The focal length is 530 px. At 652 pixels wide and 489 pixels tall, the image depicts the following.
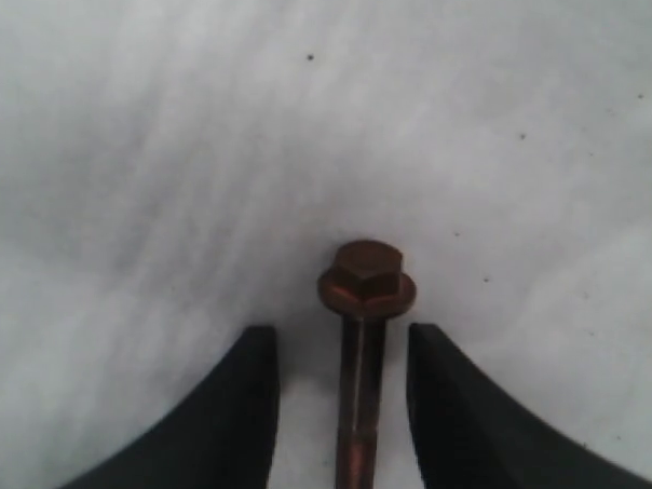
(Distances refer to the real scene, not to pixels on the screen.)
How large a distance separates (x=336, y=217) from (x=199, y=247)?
3.0 centimetres

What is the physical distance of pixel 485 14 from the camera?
10.7 centimetres

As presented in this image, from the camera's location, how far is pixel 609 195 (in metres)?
0.13

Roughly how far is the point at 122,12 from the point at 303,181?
0.147 ft

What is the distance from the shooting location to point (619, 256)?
14.2cm

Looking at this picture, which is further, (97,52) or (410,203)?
(410,203)

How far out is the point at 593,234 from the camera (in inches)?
5.38

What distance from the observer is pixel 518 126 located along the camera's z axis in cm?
11.9

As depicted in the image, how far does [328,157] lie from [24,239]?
60mm

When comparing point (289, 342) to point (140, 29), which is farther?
point (289, 342)

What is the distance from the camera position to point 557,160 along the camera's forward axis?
125 mm

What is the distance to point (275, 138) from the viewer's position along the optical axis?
106mm

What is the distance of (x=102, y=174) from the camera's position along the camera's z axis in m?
0.10

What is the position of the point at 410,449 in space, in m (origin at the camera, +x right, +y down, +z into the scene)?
(0.023, 0.055, 0.148)

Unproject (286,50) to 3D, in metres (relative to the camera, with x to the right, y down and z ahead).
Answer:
(-0.007, -0.037, 0.100)

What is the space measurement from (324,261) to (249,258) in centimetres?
1.7

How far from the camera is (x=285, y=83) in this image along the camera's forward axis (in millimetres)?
102

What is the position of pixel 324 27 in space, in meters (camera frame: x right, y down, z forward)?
(0.000, -0.041, 0.100)

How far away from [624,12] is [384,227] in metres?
0.07

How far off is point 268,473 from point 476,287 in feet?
0.21
